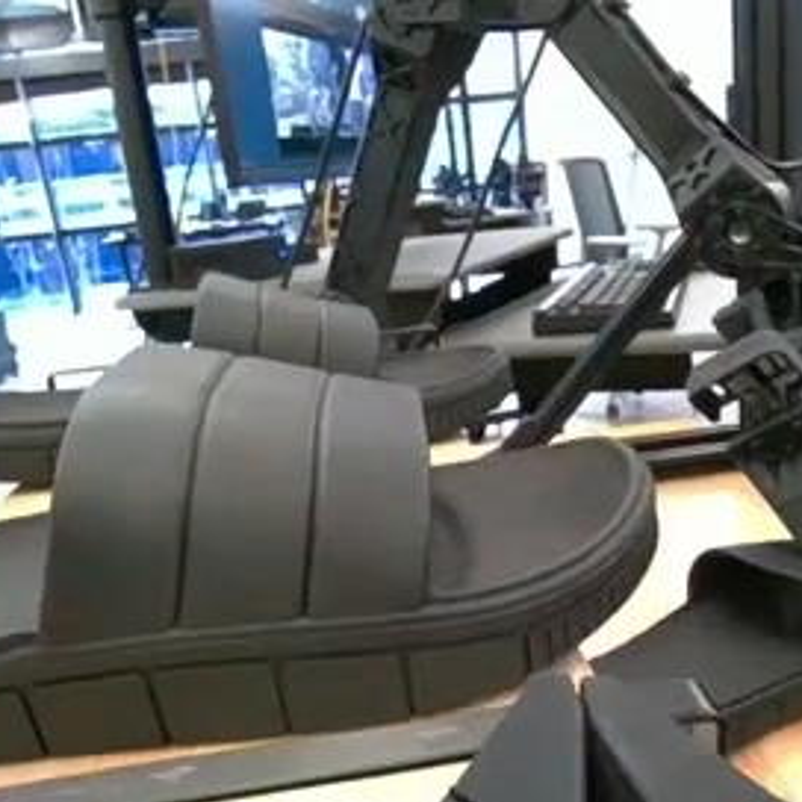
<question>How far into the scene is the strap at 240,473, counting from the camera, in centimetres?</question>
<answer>20.7 centimetres.</answer>
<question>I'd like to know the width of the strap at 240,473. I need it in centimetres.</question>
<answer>7.9 centimetres.</answer>
